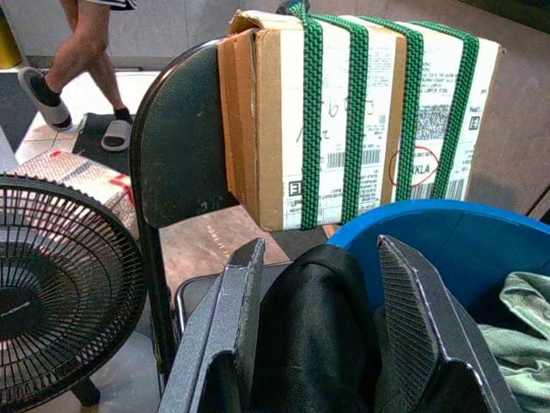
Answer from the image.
<question>please estimate depth for the cardboard box located at [376, 114]
Answer in cm.</question>
<answer>Approximately 28.9 centimeters</answer>
<question>Which of these two is further from the camera: the surface at [307, 47], the surface at [15, 233]?</question>
<answer>The surface at [15, 233]</answer>
<question>Distance between the surface at [214, 116] and the cardboard box located at [376, 114] please
Answer in cm.</question>
<answer>Approximately 15.9 centimeters</answer>
<question>Report the depth value at the surface at [301, 371]. Answer in cm.</question>
<answer>Approximately 17.1 centimeters</answer>
<question>In this picture, how far from the camera is the surface at [326, 178]? Answer in cm.</question>
<answer>Approximately 29.3 centimeters</answer>
<question>the surface at [214, 116] further from lens than the surface at [357, 81]</question>
<answer>Yes</answer>
<question>quick q: the surface at [182, 196] under 20 centimeters from the cam?</question>
<answer>No</answer>
